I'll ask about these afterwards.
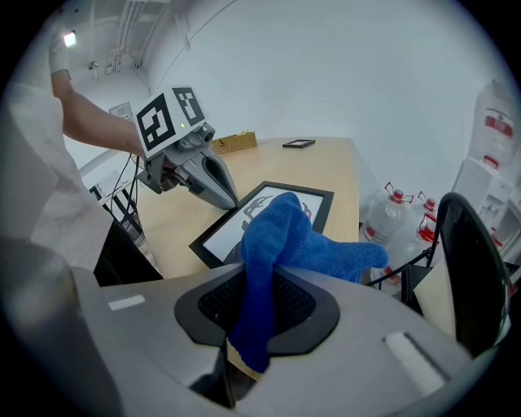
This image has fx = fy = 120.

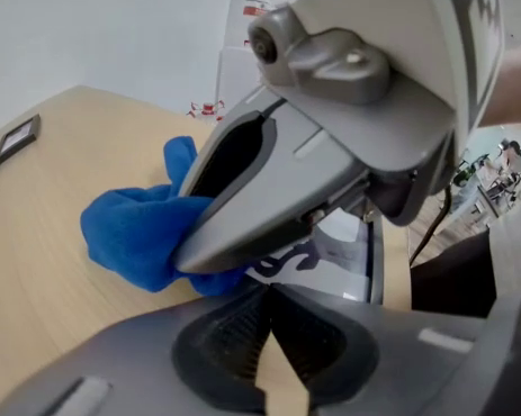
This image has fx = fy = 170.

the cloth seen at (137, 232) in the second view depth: 92 millimeters
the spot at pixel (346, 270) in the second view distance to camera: 140 millimeters
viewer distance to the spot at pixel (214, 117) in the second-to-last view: 1107 millimeters
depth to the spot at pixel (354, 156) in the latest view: 54 millimeters
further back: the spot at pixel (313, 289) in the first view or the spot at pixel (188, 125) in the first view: the spot at pixel (188, 125) in the first view
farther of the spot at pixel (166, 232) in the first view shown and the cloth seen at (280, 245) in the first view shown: the spot at pixel (166, 232) in the first view shown
